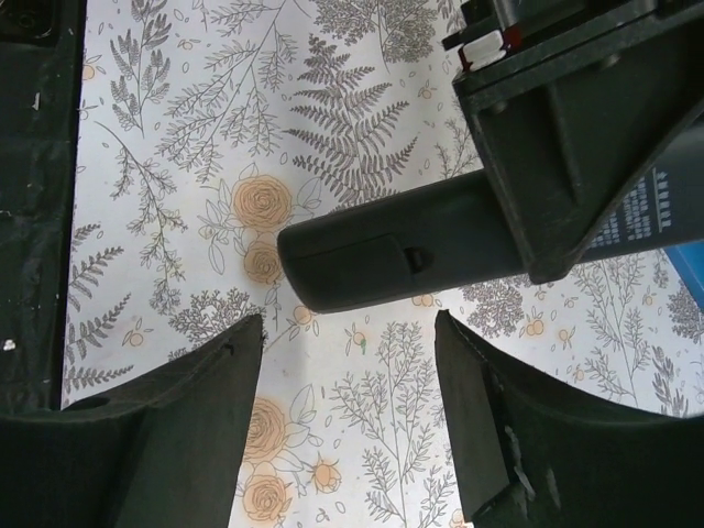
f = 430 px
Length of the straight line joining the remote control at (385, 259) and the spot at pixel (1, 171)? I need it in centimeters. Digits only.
24.1
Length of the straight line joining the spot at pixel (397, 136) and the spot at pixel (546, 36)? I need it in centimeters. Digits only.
22.2
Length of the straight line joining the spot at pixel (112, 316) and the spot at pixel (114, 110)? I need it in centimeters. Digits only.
13.2
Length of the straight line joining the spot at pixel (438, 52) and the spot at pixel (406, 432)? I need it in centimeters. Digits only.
29.5
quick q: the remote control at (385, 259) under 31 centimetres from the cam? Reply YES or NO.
YES
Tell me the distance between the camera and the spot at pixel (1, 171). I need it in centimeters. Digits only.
25.4
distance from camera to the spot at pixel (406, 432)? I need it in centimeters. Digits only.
29.4
